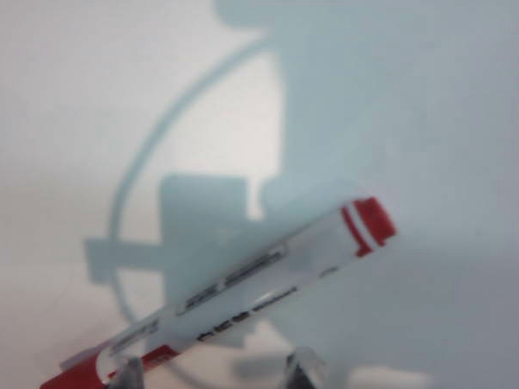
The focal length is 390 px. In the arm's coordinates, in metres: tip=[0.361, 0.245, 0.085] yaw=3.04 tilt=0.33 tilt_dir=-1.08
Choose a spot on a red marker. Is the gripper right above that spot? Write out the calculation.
Red marker: at (216, 304)
Going straight down, the gripper lands at: (240, 304)
Gap right in the image: about -0.008 m
Gap up in the image: about -0.002 m
Image right, in the arm's axes = (cos(yaw), sin(yaw)) = (cos(3.04), sin(3.04)) = (-0.995, 0.101)
Image up, in the arm's axes = (-sin(yaw), cos(yaw)) = (-0.101, -0.995)
Move = gap right * image right + gap up * image up = -0.008 * (-0.995, 0.101) + (-0.002) * (-0.101, -0.995) = (0.008, 0.001) m
Goal = tip + move = (0.361, 0.245) + (0.008, 0.001) = (0.369, 0.246) m
Length of the move = sqrt(0.008^2 + 0.001^2) = 0.008 m
Lined up (within 0.02 m)? 0.008 < 0.02, so yes
